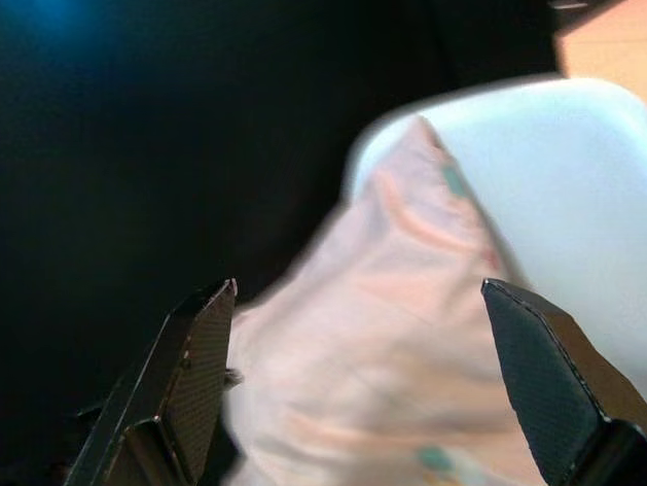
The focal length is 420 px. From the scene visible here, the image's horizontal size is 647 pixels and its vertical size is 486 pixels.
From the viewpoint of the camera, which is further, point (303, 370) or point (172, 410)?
point (303, 370)

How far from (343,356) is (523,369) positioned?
11.84 inches

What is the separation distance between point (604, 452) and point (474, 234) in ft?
1.11

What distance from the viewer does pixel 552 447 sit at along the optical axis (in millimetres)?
80

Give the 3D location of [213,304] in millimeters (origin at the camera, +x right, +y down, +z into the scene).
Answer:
(-26, 14, 97)

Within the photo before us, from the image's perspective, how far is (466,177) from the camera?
40.6 centimetres

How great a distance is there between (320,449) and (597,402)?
1.067ft

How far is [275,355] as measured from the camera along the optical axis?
441 millimetres

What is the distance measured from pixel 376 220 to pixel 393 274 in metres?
0.06

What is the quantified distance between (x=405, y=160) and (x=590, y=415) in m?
0.36

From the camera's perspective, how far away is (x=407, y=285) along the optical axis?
381mm

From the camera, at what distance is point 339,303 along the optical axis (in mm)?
411

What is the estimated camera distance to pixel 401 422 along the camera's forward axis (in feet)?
1.08

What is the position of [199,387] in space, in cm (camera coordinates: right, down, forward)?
(-2.5, 2.9, 8.2)

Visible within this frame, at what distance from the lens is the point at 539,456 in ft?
0.28

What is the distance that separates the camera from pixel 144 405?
0.07 metres

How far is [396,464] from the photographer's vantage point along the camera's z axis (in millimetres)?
316

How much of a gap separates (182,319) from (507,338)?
0.07 m

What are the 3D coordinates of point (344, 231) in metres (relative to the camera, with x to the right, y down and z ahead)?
(0.021, -0.012, 0.422)

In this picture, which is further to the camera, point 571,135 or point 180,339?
point 571,135

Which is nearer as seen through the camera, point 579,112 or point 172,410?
point 172,410
